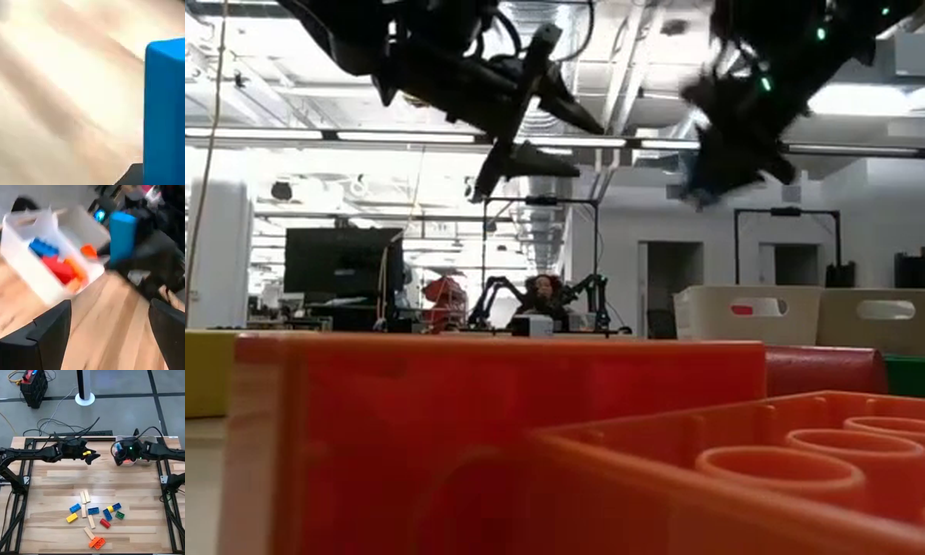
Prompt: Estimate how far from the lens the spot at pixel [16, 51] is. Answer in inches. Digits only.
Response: 17.2

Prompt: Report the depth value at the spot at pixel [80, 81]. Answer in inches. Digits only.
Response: 14.7

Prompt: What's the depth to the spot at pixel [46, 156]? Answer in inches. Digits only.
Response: 13.3

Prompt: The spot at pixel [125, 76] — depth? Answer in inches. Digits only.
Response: 14.0

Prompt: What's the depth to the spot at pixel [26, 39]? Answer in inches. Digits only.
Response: 17.4

